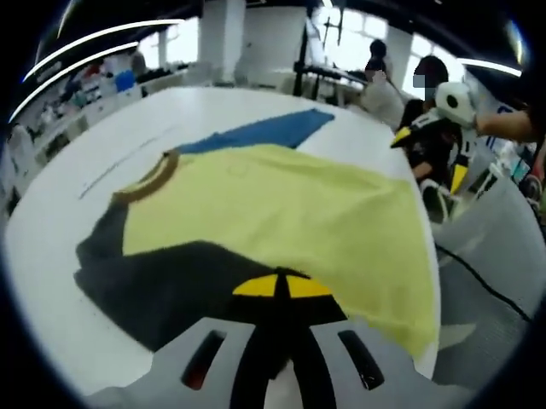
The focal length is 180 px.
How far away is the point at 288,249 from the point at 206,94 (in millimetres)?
727

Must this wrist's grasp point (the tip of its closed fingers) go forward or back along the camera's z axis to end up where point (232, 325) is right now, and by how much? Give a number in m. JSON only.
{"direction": "back", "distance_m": 0.068}

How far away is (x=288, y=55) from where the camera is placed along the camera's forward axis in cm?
316.4

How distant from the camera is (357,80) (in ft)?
1.839

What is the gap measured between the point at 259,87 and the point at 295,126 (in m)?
4.066

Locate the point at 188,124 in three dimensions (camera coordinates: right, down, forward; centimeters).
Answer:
(-22.1, -18.0, 36.8)

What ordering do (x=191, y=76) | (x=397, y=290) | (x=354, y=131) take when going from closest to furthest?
(x=397, y=290), (x=354, y=131), (x=191, y=76)

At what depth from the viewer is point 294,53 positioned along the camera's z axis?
3093 millimetres

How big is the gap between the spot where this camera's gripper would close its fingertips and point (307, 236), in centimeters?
7.0

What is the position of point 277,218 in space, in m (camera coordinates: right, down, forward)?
(-0.003, 0.020, 0.198)

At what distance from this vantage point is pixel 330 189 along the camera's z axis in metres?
0.244

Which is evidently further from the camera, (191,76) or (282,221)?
(191,76)

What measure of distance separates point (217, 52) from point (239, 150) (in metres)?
3.995

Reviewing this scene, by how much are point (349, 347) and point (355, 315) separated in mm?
102

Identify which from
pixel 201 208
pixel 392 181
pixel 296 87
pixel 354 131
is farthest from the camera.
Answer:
pixel 296 87

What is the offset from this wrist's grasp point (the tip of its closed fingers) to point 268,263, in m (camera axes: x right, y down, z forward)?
(-0.008, 0.008, 0.034)

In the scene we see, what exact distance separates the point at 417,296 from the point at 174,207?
0.302 metres

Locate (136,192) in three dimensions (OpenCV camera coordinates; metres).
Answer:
(-0.195, -0.010, 0.190)

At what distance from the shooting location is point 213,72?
2.013 meters

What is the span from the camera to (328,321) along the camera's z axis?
2.36 inches

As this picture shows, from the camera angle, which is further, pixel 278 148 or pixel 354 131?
pixel 354 131

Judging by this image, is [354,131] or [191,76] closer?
[354,131]

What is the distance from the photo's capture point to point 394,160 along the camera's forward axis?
0.351m

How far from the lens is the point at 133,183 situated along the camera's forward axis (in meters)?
0.211

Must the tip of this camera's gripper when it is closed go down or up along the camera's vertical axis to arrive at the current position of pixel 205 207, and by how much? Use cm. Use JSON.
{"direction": "up", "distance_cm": 4.2}

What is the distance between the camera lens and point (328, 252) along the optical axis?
0.572 ft

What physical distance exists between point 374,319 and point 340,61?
406.9 centimetres
